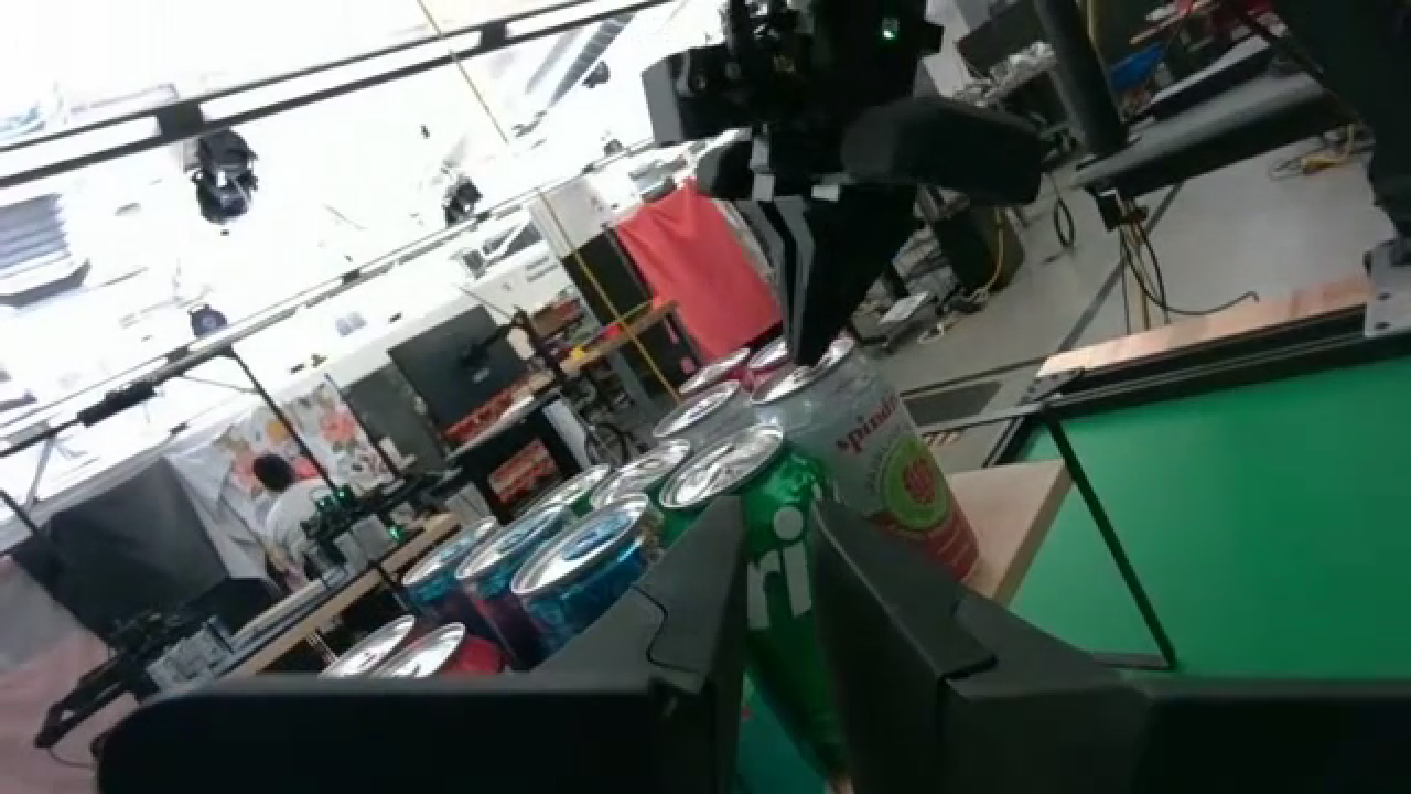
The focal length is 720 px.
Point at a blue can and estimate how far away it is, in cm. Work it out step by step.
Position in the image: (585, 570)
Endpoints: (531, 617), (656, 508)
Span in pixels = √((656 − 531)² + (617 − 508)²) = 166 px
Actual span ≈ 5.1 cm
Distance from the camera = focal length × actual span / span in pixels = 720 × 5.1 / 166 = 22.1 cm
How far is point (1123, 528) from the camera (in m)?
0.54
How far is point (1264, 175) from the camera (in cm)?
341.8
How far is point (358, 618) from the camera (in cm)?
272.0
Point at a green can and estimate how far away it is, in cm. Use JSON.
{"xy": [752, 470], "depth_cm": 24.0}
